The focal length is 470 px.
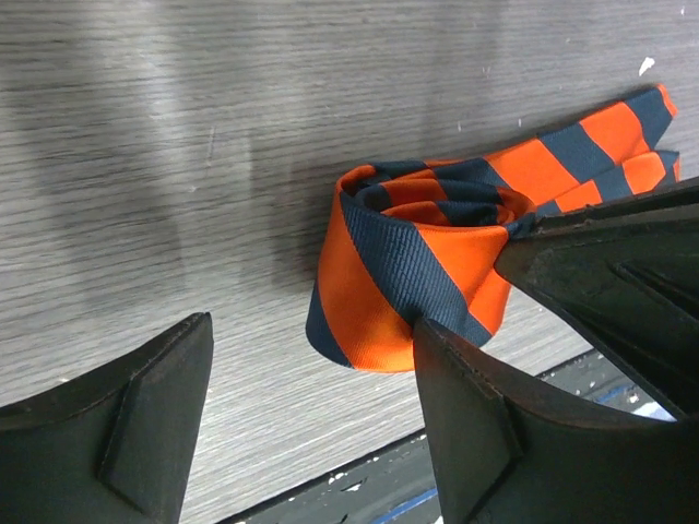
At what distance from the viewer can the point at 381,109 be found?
0.552 ft

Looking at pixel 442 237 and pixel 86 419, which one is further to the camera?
pixel 442 237

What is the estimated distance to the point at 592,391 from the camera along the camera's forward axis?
382 mm

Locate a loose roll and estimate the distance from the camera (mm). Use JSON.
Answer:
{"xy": [402, 273], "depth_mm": 139}

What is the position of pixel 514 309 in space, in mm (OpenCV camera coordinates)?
(93, 27, 272)

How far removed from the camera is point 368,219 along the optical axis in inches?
5.36

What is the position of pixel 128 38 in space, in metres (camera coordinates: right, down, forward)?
(-0.058, -0.058, 0.119)

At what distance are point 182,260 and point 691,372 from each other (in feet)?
0.504

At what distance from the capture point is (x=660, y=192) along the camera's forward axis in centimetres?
14.8

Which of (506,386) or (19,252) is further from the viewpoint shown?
(19,252)

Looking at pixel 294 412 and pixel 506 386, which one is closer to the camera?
pixel 506 386

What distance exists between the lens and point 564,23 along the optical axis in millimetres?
196

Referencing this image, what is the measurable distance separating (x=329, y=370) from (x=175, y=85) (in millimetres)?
137

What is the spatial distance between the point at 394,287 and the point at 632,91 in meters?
0.183

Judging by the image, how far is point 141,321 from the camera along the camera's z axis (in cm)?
15.5

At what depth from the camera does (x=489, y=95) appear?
19.2 centimetres

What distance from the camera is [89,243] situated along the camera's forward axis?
0.444 ft

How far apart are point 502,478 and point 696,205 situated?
0.092 m
